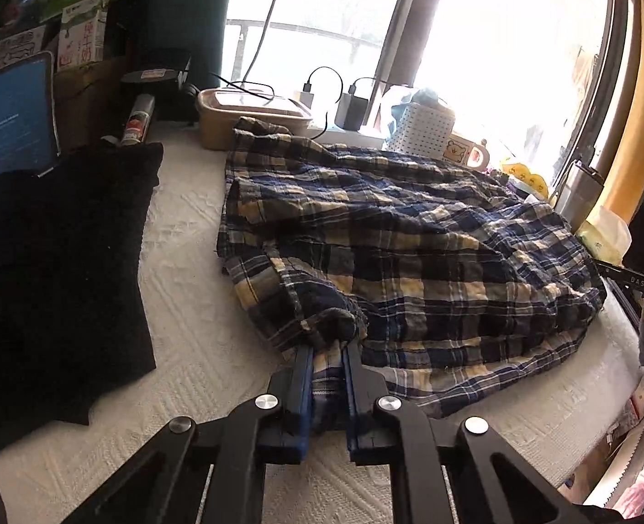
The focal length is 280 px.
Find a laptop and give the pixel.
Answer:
(7, 125)

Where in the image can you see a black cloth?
(48, 258)

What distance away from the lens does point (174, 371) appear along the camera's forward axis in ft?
0.439

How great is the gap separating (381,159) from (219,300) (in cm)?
27.4

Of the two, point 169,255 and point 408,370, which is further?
point 169,255

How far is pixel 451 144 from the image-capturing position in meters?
0.513

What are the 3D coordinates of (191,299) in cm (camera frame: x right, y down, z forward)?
(-8.8, 2.4, 17.4)

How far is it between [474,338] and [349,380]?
5.10 inches

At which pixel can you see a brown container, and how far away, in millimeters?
(249, 112), 354 millimeters

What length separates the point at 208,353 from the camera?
5.86 inches

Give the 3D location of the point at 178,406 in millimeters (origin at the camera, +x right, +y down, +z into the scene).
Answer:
(-75, 74, 120)

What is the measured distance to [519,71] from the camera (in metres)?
1.257

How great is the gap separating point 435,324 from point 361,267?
6.2cm

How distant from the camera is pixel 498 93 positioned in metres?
1.537

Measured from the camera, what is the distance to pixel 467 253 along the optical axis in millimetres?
194

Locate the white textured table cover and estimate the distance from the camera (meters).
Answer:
(194, 322), 0.162 meters

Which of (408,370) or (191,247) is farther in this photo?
(191,247)

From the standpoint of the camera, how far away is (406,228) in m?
0.198

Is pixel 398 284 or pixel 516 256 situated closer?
pixel 398 284

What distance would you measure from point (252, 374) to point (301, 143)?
0.261m

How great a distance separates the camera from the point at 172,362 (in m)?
0.137
